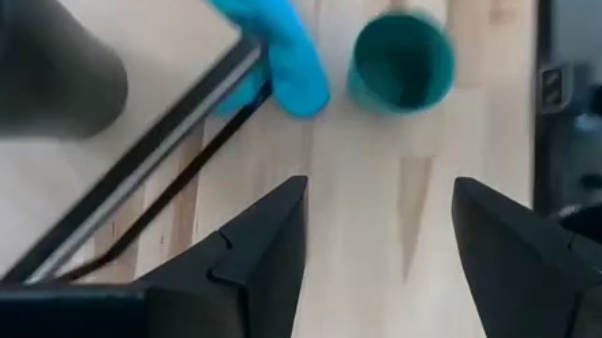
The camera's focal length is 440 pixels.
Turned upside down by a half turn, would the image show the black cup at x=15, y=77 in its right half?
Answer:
Yes.
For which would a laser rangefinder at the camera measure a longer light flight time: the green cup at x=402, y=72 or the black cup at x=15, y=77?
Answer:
The green cup.
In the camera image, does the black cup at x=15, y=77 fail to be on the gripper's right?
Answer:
Yes.
